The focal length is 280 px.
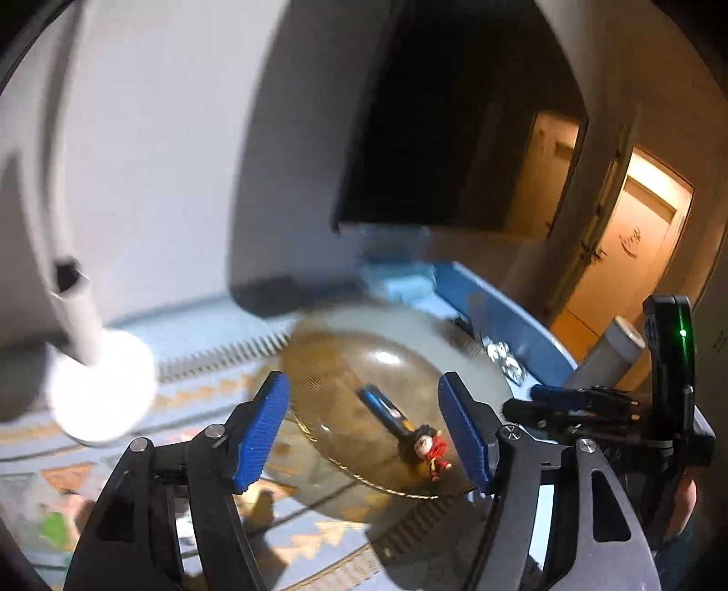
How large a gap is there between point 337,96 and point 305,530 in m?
0.475

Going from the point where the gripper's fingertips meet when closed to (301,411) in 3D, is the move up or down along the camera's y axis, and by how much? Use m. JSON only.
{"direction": "down", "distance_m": 0.066}

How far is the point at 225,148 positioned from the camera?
0.254 metres

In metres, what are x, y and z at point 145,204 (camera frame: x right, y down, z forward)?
(-0.240, -0.111, 0.229)

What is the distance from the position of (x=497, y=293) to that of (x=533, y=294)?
153.5cm

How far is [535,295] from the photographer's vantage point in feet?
5.732

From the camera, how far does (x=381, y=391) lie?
331 millimetres

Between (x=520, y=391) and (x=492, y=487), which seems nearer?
(x=492, y=487)

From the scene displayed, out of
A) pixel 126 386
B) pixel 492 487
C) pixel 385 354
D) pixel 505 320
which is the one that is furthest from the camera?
pixel 505 320

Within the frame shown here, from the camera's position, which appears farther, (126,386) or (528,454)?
(126,386)

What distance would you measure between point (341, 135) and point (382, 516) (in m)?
0.448

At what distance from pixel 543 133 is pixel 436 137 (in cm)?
40.3

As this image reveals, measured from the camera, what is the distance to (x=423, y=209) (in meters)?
0.360

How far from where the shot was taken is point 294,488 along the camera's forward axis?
211 millimetres

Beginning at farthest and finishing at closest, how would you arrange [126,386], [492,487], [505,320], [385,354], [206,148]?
1. [505,320]
2. [385,354]
3. [206,148]
4. [126,386]
5. [492,487]

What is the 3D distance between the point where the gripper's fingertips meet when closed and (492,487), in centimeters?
8.2

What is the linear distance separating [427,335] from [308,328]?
0.182 meters

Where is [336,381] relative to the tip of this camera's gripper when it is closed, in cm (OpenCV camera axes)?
(-2.8, 5.9, 19.6)

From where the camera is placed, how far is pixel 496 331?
49.7cm

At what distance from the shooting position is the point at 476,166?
371 millimetres

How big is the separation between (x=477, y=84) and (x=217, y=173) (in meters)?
0.355

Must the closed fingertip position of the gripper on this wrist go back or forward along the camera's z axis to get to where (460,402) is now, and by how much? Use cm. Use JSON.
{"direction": "back", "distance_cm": 3.8}

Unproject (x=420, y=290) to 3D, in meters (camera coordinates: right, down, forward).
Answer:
(0.114, -0.024, 0.525)

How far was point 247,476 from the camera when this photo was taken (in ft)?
0.216

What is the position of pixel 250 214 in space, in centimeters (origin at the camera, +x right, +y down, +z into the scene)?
(-14.2, -11.4, 32.7)

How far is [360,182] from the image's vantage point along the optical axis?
27.6cm
